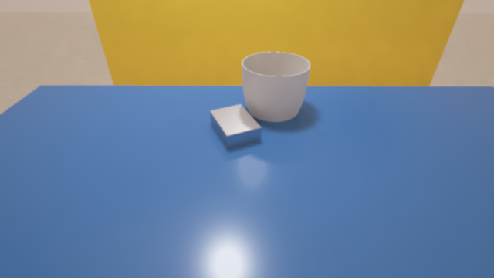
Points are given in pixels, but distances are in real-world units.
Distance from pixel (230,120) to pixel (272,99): 7.7 centimetres
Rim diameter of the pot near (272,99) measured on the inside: 11.3 centimetres
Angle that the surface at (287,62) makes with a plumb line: 1°
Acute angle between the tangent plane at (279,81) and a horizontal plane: 90°
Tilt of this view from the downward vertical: 54°
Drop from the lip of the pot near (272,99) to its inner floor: 8.0 centimetres
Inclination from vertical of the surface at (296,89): 2°
